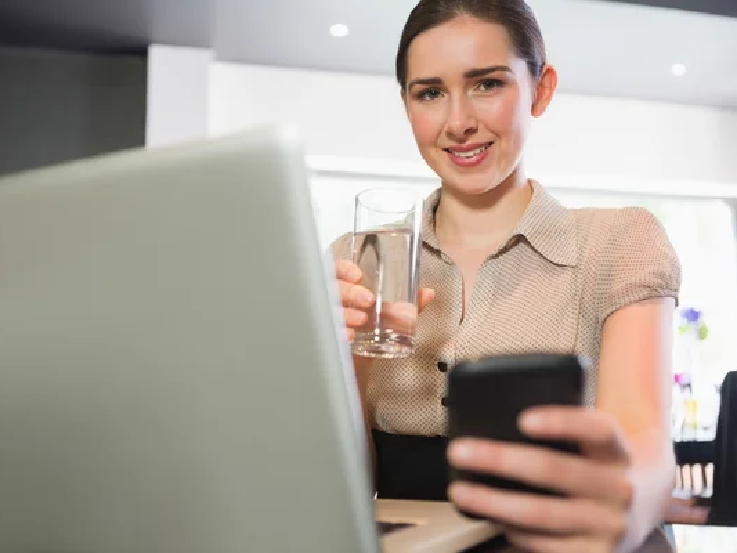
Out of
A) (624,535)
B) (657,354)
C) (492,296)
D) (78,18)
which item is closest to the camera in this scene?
(624,535)

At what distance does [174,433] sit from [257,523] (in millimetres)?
67

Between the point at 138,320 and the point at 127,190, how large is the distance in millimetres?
72

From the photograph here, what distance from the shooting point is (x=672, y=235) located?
4162mm

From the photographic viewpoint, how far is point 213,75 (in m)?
3.54

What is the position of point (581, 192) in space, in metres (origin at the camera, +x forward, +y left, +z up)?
(4.01, -1.10, 0.43)

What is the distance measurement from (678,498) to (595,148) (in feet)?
6.92

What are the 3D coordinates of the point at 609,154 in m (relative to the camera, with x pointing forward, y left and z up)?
(3.92, -1.22, 0.62)

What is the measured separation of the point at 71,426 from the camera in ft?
1.50

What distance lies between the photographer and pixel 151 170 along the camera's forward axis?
42 cm

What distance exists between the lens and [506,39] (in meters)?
1.09

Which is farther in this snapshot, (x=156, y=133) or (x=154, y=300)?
(x=156, y=133)

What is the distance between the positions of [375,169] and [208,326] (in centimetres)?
340

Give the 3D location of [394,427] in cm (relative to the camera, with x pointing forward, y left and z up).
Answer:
(106, -4, -21)

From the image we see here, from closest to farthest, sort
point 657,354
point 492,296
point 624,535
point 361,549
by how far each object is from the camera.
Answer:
point 361,549 → point 624,535 → point 657,354 → point 492,296

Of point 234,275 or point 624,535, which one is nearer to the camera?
point 234,275

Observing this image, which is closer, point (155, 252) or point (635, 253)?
point (155, 252)

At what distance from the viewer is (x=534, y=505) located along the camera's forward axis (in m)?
0.49

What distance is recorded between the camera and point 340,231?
3.80 metres

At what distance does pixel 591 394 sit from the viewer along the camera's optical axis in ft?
3.32

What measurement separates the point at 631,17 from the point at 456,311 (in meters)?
2.54

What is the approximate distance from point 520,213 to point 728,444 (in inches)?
55.4

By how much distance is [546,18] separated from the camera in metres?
3.18
